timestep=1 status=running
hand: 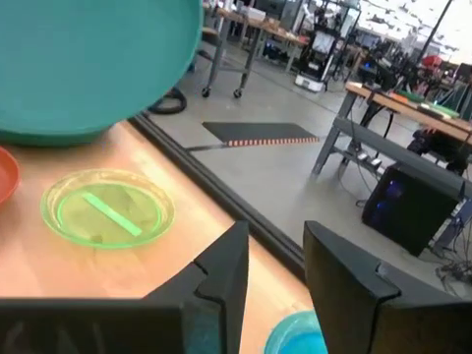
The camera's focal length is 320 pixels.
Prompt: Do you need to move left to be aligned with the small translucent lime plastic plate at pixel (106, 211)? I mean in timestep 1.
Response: Yes.

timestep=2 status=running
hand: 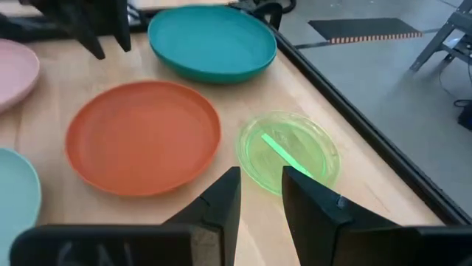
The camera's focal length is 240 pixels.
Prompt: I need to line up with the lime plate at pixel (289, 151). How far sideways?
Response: Right by 6.9 cm.

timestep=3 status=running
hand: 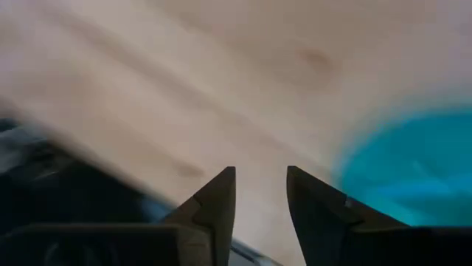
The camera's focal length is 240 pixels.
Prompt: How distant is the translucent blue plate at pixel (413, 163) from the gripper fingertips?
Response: 15.0 cm.

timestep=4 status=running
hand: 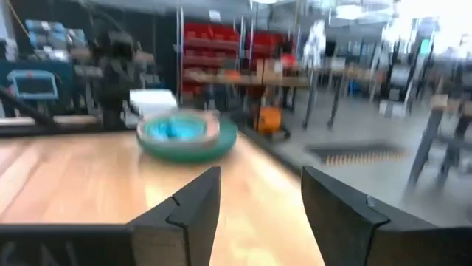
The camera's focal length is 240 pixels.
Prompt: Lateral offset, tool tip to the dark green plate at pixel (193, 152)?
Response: Left by 10.2 cm.

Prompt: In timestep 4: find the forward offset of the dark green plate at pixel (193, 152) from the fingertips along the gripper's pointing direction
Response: 36.1 cm.

